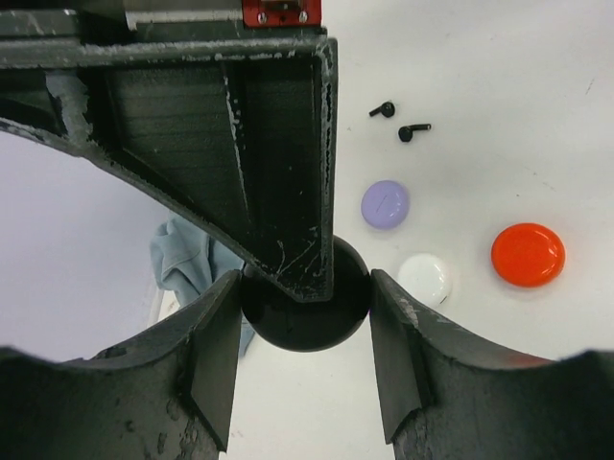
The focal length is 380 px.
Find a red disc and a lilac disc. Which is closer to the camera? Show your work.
Red disc: pixel (528, 254), depth ≈ 27.2 cm
Lilac disc: pixel (385, 206), depth ≈ 36.1 cm
Comparison: 27.2 < 36.1
Answer: red disc
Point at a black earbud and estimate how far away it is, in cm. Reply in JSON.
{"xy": [406, 131], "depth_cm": 37.6}
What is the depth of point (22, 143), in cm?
48.4
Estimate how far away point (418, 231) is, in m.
0.352
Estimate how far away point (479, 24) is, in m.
0.358
